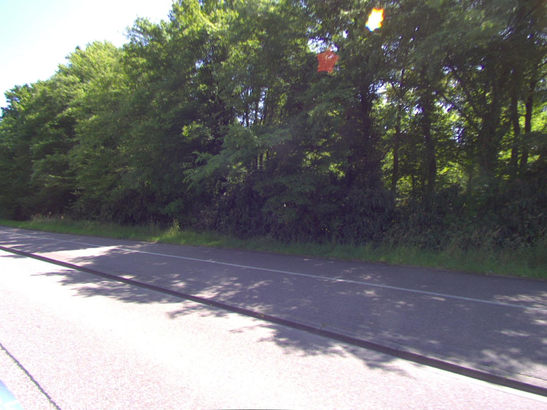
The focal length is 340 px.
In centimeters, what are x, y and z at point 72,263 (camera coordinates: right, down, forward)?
(-605, 173, 992)

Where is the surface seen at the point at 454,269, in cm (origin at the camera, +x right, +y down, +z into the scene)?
(396, 138, 772)

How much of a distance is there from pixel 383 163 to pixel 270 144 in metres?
5.90

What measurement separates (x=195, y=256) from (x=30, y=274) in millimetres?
4474

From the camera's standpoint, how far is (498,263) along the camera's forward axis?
7713 mm

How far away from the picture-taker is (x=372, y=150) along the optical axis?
14.0 metres

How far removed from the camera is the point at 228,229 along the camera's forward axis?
15382 millimetres

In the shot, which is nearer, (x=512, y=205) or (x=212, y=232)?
(x=512, y=205)

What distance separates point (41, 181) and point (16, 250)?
13.8 meters

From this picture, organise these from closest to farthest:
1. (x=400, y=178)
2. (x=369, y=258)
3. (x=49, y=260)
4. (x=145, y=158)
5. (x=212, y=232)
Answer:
(x=369, y=258)
(x=49, y=260)
(x=400, y=178)
(x=212, y=232)
(x=145, y=158)

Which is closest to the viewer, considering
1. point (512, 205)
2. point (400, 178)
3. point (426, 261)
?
point (426, 261)

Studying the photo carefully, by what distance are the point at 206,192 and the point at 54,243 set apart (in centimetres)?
825

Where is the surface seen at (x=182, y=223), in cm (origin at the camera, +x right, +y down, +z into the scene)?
(-509, 100, 1885)

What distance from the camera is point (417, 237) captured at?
36.6 ft

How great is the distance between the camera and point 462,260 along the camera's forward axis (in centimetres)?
858

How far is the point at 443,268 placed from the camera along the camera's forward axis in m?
7.88

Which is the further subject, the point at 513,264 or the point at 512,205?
the point at 512,205

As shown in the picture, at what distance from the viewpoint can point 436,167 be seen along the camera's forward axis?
14.3m

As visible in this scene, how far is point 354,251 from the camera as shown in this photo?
10.1 m

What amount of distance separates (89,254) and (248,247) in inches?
227

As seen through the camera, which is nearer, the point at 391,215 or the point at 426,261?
the point at 426,261

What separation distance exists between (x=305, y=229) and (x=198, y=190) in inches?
295

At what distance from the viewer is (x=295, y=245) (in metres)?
11.6
